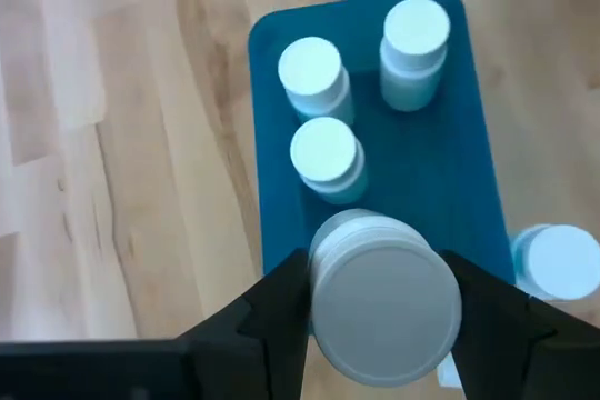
Question: Does the bottle @ x=417, y=23 fail to be nearer the camera than the cap @ x=387, y=303?
Answer: Yes

Question: Pushed sideways the short way to the frame's border, which border does the bottle @ x=417, y=23 hit, right or left?
Answer: Right

